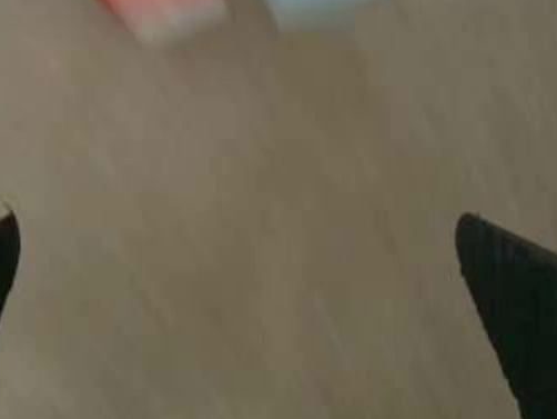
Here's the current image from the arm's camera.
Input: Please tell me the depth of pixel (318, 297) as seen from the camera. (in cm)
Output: 36.4 centimetres
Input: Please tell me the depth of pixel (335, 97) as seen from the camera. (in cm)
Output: 42.6 centimetres
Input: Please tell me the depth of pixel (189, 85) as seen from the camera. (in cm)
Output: 43.9 centimetres
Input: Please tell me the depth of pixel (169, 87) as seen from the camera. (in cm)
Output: 43.6 centimetres
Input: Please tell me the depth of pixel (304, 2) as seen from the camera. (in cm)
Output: 44.6 centimetres
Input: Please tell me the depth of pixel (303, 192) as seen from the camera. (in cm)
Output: 39.6 centimetres
